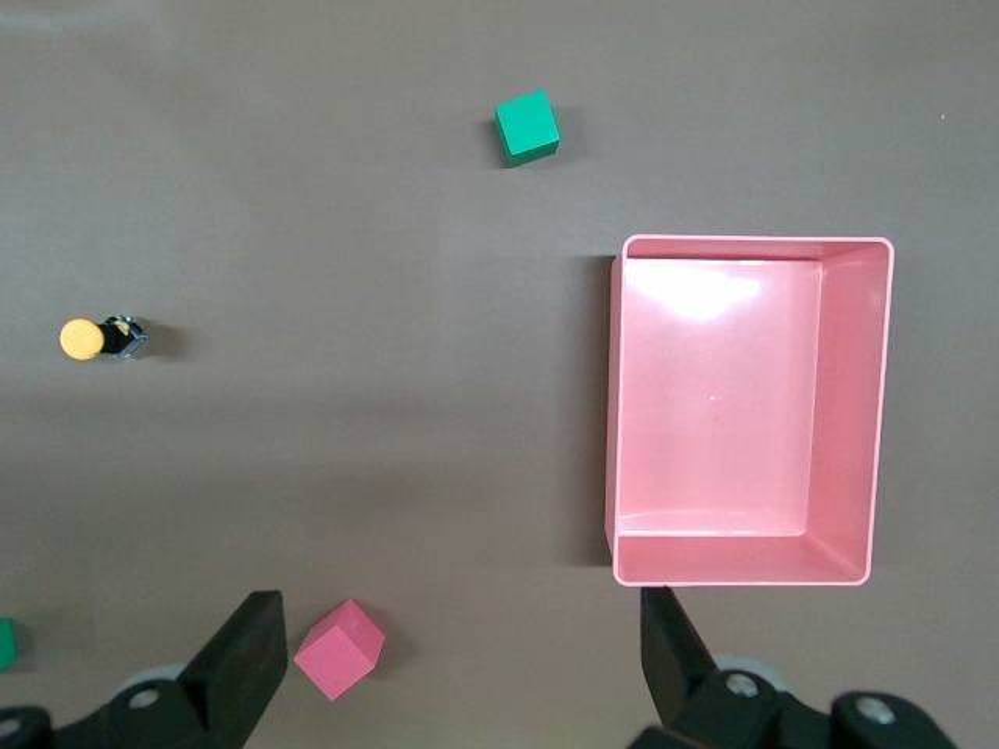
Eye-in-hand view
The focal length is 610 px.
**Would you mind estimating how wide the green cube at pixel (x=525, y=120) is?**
5.4 cm

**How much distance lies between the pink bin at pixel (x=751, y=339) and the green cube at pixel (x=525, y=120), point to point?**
32.2 cm

